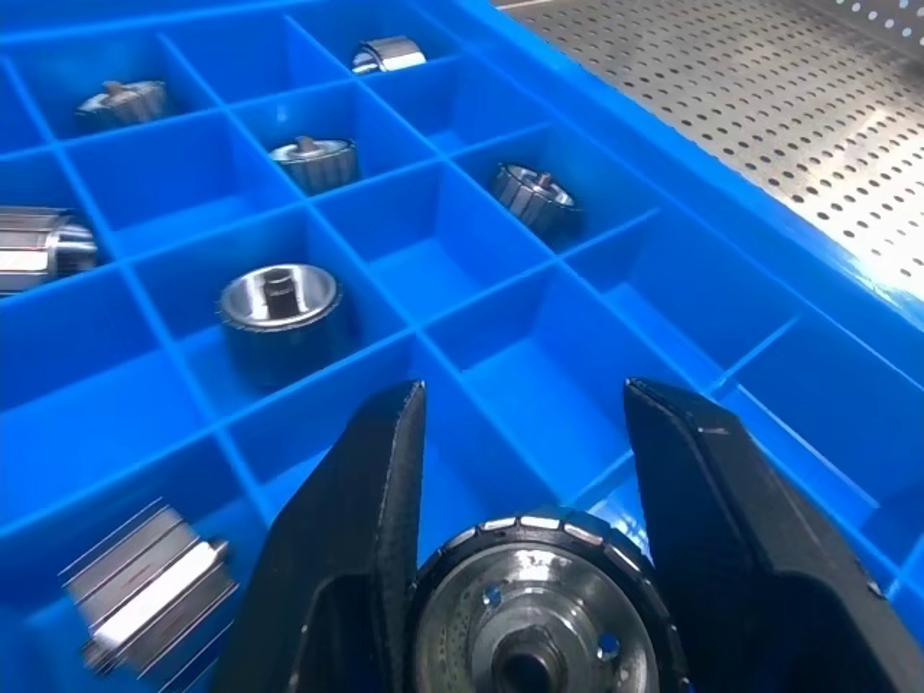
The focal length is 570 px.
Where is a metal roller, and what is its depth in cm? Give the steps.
Position in the image: (530, 194)
Edge pixels: (502, 164), (573, 236)
Apparent size = √((573 - 502)² + (236 - 164)²) = 101 px
Physical size ≈ 3.7 cm
Distance = focal length × physical size / apparent size = 570 × 3.7 / 101 = 20.9 cm
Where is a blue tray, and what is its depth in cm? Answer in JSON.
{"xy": [524, 386], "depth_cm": 18.2}
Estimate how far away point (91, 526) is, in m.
0.115
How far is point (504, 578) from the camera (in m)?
0.078
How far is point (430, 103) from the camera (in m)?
0.243
